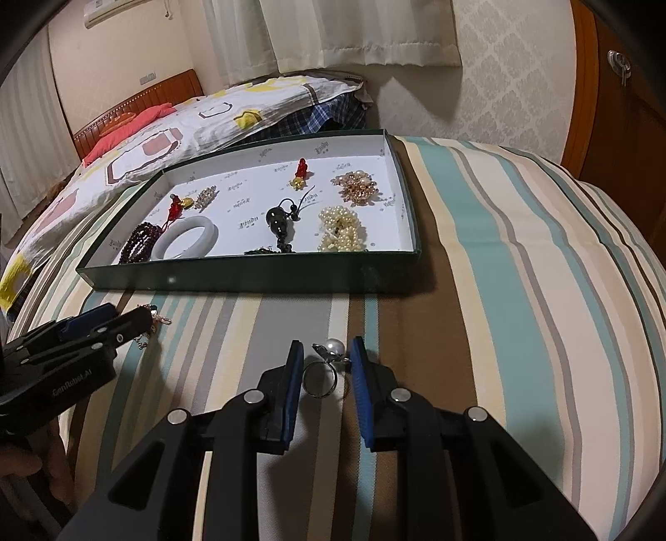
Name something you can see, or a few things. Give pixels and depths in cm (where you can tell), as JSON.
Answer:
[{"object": "striped bedspread", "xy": [520, 249], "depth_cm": 15.5}, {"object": "pearl ring", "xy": [325, 366]}]

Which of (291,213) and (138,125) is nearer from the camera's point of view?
(291,213)

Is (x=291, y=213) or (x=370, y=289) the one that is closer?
(x=370, y=289)

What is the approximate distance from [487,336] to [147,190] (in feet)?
1.36

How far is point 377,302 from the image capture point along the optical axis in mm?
146

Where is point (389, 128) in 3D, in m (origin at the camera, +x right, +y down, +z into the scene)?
(0.240, -0.584, 0.801)

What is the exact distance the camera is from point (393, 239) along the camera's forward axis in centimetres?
17.7

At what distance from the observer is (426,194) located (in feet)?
0.69

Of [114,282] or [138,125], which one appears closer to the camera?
[114,282]

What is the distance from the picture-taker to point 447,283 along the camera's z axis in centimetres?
14.5

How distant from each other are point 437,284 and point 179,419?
148mm

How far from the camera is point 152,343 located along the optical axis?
14.8 cm

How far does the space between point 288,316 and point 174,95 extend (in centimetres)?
278.8

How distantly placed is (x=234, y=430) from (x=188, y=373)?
92 millimetres

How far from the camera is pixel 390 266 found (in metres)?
0.13

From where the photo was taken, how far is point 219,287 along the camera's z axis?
0.16 meters

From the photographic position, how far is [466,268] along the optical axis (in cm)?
15.0

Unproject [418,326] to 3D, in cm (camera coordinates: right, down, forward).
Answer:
(5.1, 2.2, 13.1)
